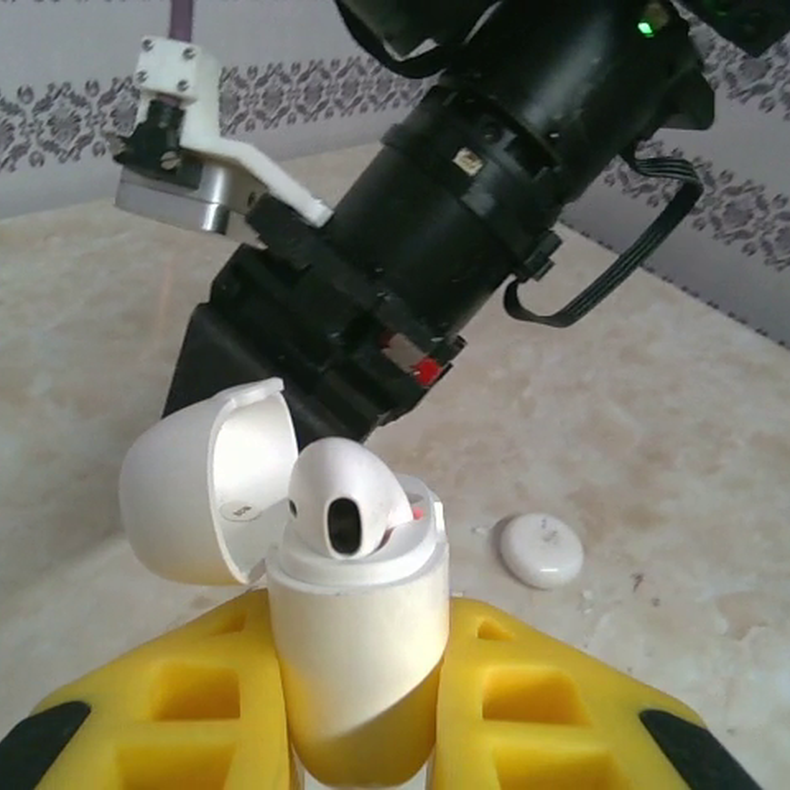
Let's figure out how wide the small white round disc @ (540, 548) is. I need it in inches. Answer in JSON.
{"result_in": 1.8}
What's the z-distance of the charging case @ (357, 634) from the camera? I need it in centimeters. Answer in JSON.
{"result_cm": 6.7}
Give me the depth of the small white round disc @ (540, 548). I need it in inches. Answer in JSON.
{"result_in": 15.0}
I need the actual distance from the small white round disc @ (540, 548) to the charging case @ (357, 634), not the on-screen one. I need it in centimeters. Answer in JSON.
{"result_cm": 33.7}
